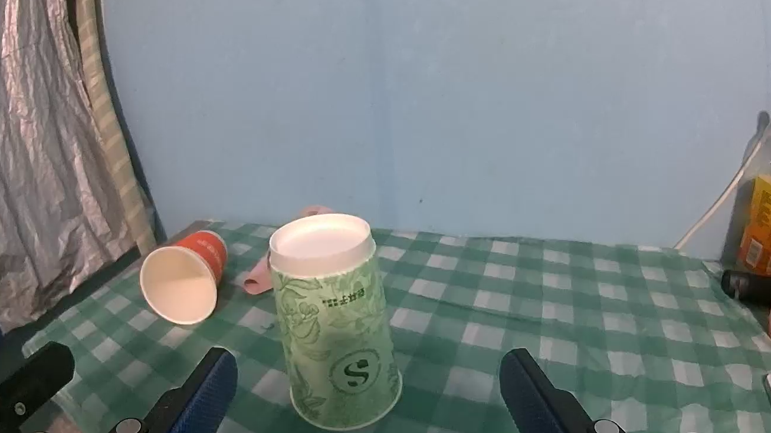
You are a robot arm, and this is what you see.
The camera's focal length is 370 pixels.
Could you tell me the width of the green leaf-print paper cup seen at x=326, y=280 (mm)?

65

